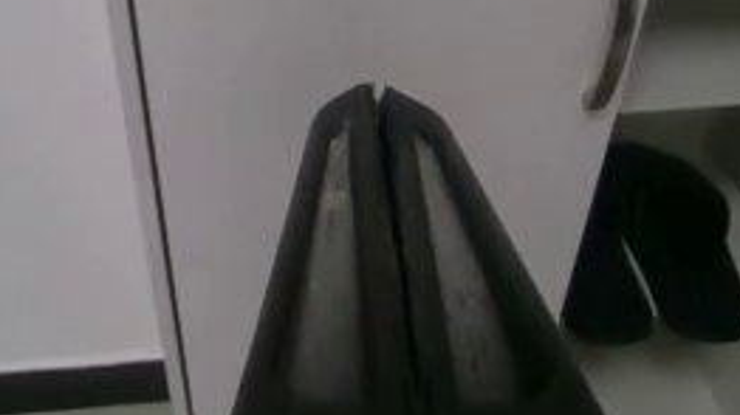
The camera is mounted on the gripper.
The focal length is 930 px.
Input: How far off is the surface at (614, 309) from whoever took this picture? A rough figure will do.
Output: approximately 67 cm
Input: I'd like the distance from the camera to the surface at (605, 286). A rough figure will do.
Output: approximately 69 cm
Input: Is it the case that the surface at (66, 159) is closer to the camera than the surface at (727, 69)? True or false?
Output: false
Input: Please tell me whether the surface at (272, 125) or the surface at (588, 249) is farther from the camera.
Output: the surface at (588, 249)
